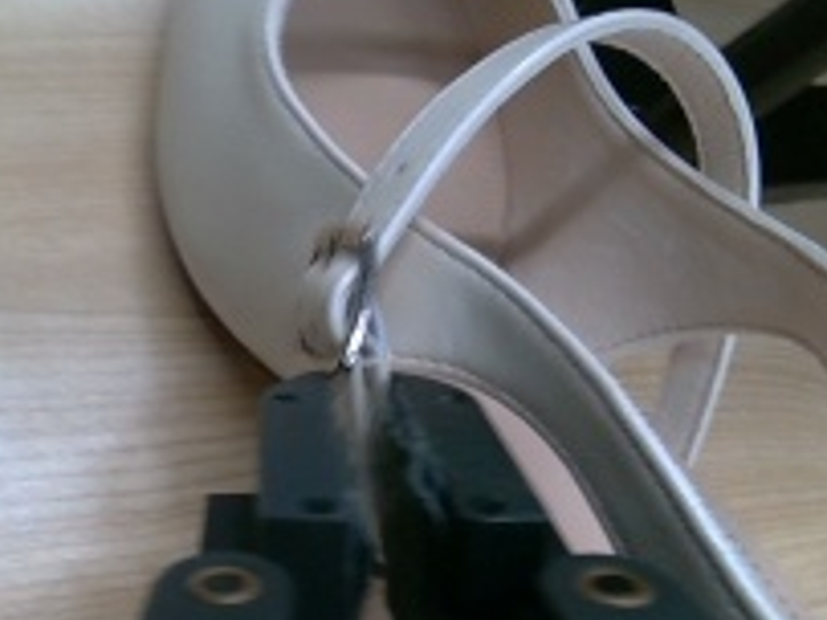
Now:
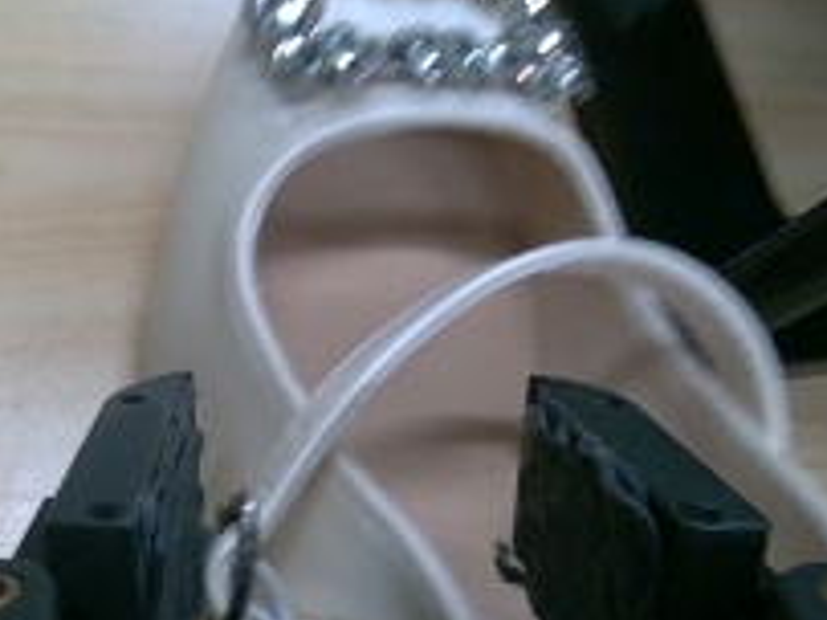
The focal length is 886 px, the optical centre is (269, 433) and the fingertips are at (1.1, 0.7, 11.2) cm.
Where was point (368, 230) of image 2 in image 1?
[357, 49]
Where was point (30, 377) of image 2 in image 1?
[39, 195]
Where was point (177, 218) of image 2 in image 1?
[180, 35]
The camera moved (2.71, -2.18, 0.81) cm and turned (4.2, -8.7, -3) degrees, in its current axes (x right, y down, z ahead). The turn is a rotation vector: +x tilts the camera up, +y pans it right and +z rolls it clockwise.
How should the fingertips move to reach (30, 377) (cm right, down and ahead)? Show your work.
In image 1: (39, 195)
Lens distortion: small
Corrected for the turn = (39, 195) rotated by (-4.2, 8.7, 3) degrees = (191, 261)
Shift in x = 191 - 30 = 161 px
Pixels from centre = 191 - 269 = -78 px
Depth = (focal length × move right - pixels from centre × move ahead) / shift = (886 × 2.71 - (-78) × 0.81) / 161 = (2401.06 - (-63.18)) / 161 = 2464.24 / 161 = 15.3 cm
Right of the camera = (x - centre x) × depth / focal length = (30 - 269) × 15.3 / 886 = -4.1 cm
Down from the camera = (y - centre y) × depth / focal length = (377 - 433) × 15.3 / 886 = -1.0 cm
Offset = (right, down, depth) - fingertips = (-4.1, -1.0, 15.3) - (1.1, 0.7, 11.2) = (-5.2, -1.7, 4.1) cm
Between the fingers? no
